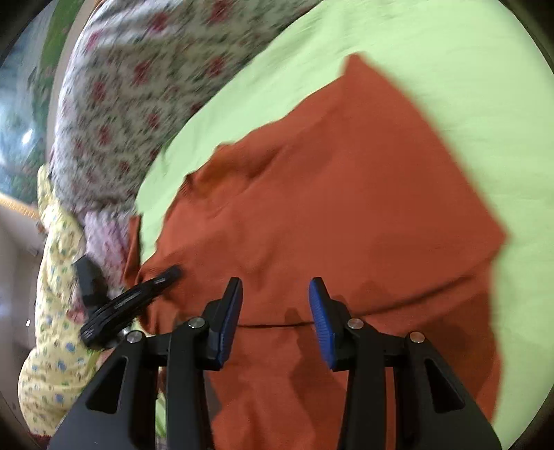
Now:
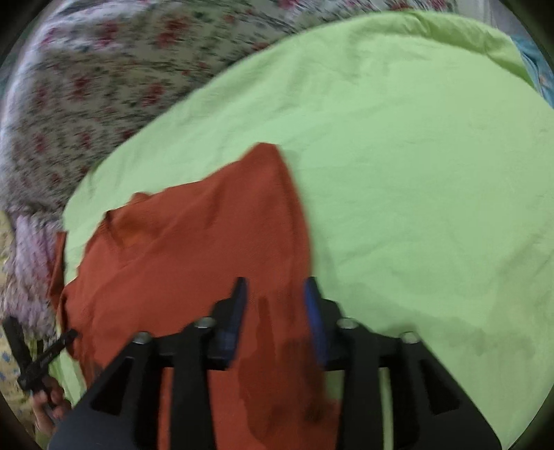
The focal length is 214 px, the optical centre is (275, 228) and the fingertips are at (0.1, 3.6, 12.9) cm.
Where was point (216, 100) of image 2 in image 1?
[280, 57]
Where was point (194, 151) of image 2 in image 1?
[272, 97]
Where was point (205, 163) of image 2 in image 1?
[285, 104]
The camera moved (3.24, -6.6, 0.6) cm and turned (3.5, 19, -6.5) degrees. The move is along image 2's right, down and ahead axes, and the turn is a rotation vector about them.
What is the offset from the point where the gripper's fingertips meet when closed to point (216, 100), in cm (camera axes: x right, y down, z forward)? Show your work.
Match in image 1: (280, 57)
Lens distortion: too large to triangulate
Depth ≈ 24.1 cm
Right of the camera ≈ -7.9 cm
Down from the camera ≈ -17.1 cm
Offset = (right, down, depth) - fingertips = (-7.9, -17.1, 24.1) - (0.1, 3.6, 12.9) = (-8.0, -20.7, 11.2) cm
If I closed now, would that point be between the fingertips? no
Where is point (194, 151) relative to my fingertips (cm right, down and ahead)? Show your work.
Match in image 1: (272, 97)
Lens distortion: too large to triangulate
Depth ≈ 23.6 cm
Right of the camera ≈ -9.9 cm
Down from the camera ≈ -9.4 cm
Offset = (right, down, depth) - fingertips = (-9.9, -9.4, 23.6) - (0.1, 3.6, 12.9) = (-10.0, -13.0, 10.7) cm
If I closed now, would that point be between the fingertips? no
